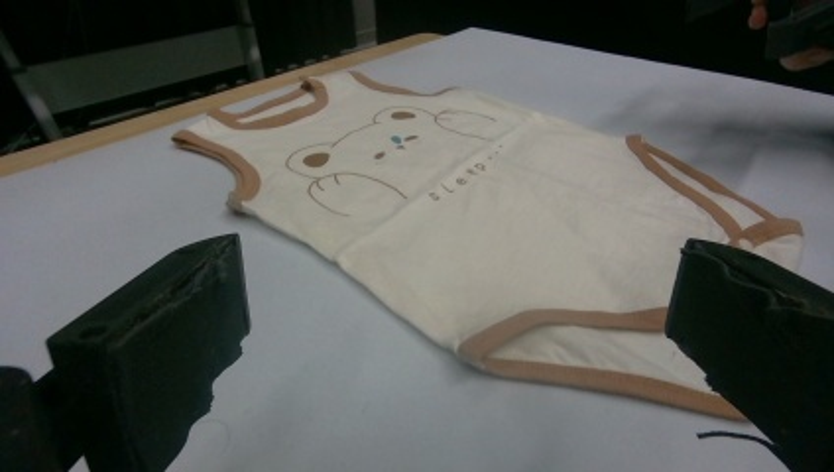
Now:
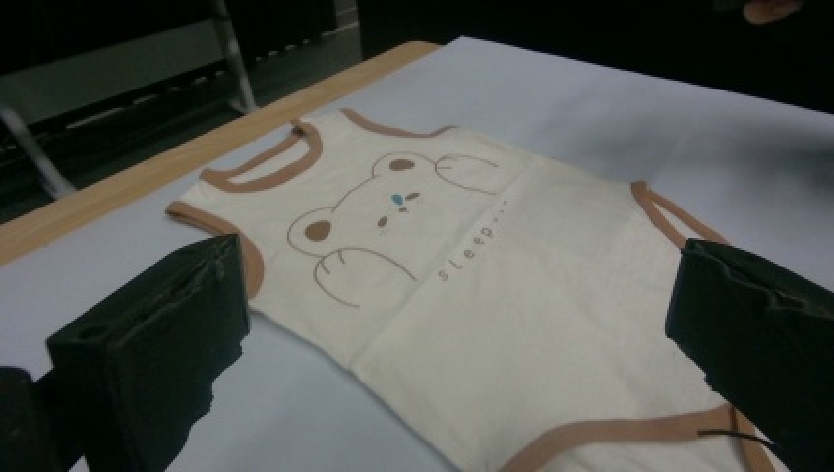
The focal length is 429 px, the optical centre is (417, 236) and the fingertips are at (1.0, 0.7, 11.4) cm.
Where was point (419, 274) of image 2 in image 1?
[411, 194]
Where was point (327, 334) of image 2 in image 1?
[315, 233]
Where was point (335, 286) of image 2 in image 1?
[328, 199]
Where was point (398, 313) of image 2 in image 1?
[386, 222]
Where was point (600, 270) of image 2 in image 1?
[590, 198]
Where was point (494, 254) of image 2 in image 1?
[486, 183]
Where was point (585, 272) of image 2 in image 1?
[575, 199]
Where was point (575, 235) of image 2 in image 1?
[567, 172]
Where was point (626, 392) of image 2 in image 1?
[608, 290]
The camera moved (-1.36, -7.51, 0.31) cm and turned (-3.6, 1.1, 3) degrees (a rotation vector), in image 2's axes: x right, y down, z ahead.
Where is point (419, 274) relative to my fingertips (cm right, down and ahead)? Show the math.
In image 1: (411, 194)
Lens distortion: small
Without the rotation = (411, 194) rotated by (3.6, -1.1, -3) degrees = (400, 167)
Shift in y = 167 - 274 = -107 px
Pixels from centre = 167 - 236 = -69 px
Depth = (focal length × move down - pixels from centre × move ahead) / shift = (429 × (-7.51) - (-69) × 0.31) / (-107) = (-3221.79 - (-21.39)) / (-107) = -3200.4 / (-107) = 29.9 cm
Right of the camera = (x - centre x) × depth / focal length = (419 - 417) × 29.9 / 429 = 0.1 cm
Down from the camera = (y - centre y) × depth / focal length = (274 - 236) × 29.9 / 429 = 2.6 cm
From the fingertips = (right, down, depth) - fingertips = (0.1, 2.6, 29.9) - (1.0, 0.7, 11.4) = (-0.9, 1.9, 18.5) cm
Between the fingers? no
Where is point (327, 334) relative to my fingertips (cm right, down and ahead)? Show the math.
In image 1: (315, 233)
Lens distortion: small
Without the rotation = (315, 233) rotated by (3.6, -1.1, -3) degrees = (305, 212)
Shift in y = 212 - 334 = -122 px
Pixels from centre = 212 - 236 = -24 px
Depth = (focal length × move down - pixels from centre × move ahead) / shift = (429 × (-7.51) - (-24) × 0.31) / (-122) = (-3221.79 - (-7.44)) / (-122) = -3214.35 / (-122) = 26.3 cm
Right of the camera = (x - centre x) × depth / focal length = (327 - 417) × 26.3 / 429 = -5.5 cm
Down from the camera = (y - centre y) × depth / focal length = (334 - 236) × 26.3 / 429 = 6.0 cm
From the fingertips = (right, down, depth) - fingertips = (-5.5, 6.0, 26.3) - (1.0, 0.7, 11.4) = (-6.5, 5.3, 14.9) cm
Between the fingers? no
